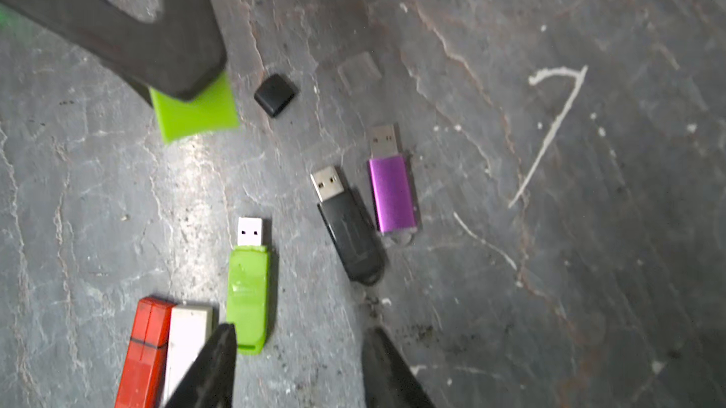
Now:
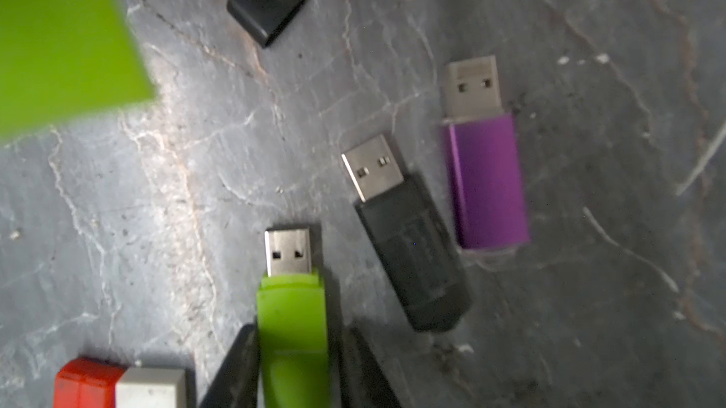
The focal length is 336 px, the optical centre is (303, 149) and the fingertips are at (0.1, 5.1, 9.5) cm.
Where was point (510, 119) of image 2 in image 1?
[403, 158]
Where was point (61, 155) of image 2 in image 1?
[156, 173]
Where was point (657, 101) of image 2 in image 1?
[491, 152]
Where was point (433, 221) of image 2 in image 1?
[362, 216]
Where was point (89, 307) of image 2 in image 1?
[160, 265]
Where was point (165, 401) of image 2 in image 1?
[200, 321]
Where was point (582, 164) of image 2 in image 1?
[450, 187]
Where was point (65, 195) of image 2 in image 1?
[155, 195]
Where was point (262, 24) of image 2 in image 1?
[271, 105]
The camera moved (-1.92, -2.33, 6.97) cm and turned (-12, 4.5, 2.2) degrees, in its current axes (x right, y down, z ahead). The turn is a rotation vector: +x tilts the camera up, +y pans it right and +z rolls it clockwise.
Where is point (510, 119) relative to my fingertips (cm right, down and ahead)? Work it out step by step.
Match in image 1: (403, 158)
Lens distortion: small
Corrected for the turn = (403, 158) rotated by (12, -4.5, -2.2) degrees = (375, 84)
Parallax in x = 375 - 510 = -135 px
Pixels from centre = 375 - 303 = 72 px
Depth = (focal length * move right - pixels from centre * move ahead) / parallax = (336 * (-1.92) - 72 * 6.97) / (-135) = (-645.12 - 501.84) / (-135) = -1146.96 / (-135) = 8.5 cm
Right of the camera = (x - centre x) * depth / focal length = (510 - 303) * 8.5 / 336 = 5.2 cm
Down from the camera = (y - centre y) * depth / focal length = (119 - 149) * 8.5 / 336 = -0.8 cm
Offset = (right, down, depth) - fingertips = (5.2, -0.8, 8.5) - (0.1, 5.1, 9.5) = (5.1, -5.9, -1.0) cm
Between the fingers? no
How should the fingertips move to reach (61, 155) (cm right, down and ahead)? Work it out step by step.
Match in image 1: (156, 173)
Lens distortion: small
Corrected for the turn = (156, 173) rotated by (12, -4.5, -2.2) degrees = (122, 108)
Parallax in x = 122 - 61 = 61 px
Pixels from centre = 122 - 303 = -181 px
Depth = (focal length * move right - pixels from centre * move ahead) / parallax = (336 * (-1.92) - (-181) * 6.97) / 61 = (-645.12 - (-1261.57)) / 61 = 616.45 / 61 = 10.1 cm
Right of the camera = (x - centre x) * depth / focal length = (61 - 303) * 10.1 / 336 = -7.3 cm
Down from the camera = (y - centre y) * depth / focal length = (155 - 149) * 10.1 / 336 = 0.2 cm
Offset = (right, down, depth) - fingertips = (-7.3, 0.2, 10.1) - (0.1, 5.1, 9.5) = (-7.4, -4.9, 0.6) cm
Between the fingers? no
